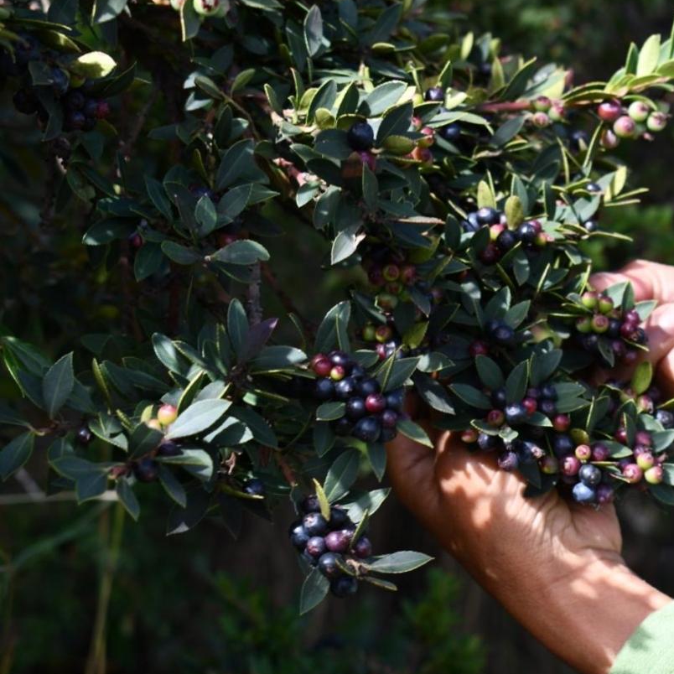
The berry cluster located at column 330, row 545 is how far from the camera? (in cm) 61.4 cm
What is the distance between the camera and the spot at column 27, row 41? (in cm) 61.4 cm
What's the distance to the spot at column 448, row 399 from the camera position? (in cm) 68.4 cm
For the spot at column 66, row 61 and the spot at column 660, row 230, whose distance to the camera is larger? the spot at column 660, row 230
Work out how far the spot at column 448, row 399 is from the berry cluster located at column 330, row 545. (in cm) 9.9 cm
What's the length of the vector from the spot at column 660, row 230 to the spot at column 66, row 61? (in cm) 48.9 cm
